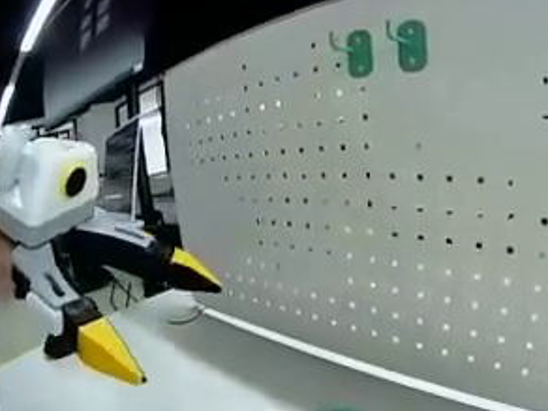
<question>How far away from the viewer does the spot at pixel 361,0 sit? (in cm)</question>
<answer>31.9</answer>
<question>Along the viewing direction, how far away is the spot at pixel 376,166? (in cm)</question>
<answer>33.8</answer>
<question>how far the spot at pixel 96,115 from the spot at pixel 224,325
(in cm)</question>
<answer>538.5</answer>
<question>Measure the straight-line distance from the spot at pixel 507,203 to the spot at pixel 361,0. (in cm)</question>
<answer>21.6</answer>
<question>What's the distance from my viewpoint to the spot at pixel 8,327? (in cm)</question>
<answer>262.8</answer>
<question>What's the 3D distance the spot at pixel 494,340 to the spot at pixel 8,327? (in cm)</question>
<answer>344.5</answer>
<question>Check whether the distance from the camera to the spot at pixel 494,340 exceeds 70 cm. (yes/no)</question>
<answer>no</answer>
